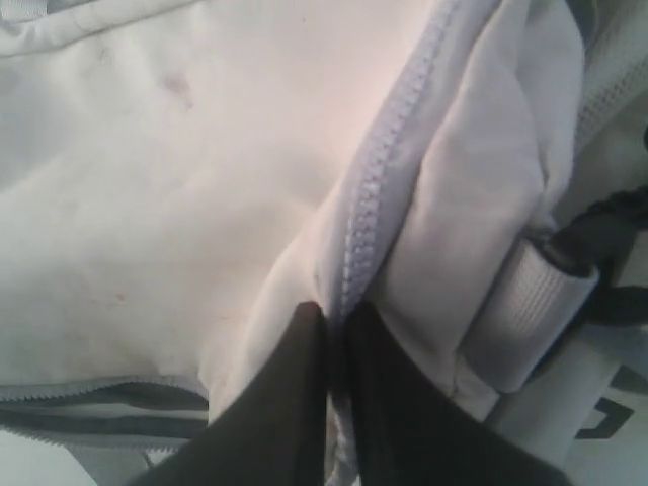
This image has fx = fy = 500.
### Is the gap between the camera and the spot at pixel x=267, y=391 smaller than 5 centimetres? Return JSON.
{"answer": false}

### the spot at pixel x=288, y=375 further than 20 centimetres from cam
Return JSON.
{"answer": false}

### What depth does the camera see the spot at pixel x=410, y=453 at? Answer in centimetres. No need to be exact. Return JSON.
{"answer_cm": 6}

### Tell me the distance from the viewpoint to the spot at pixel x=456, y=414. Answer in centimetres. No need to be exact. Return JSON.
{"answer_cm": 7}

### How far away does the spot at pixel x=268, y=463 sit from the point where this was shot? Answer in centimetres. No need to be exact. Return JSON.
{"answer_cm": 6}

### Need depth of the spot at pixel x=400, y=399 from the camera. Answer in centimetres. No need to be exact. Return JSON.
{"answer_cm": 8}

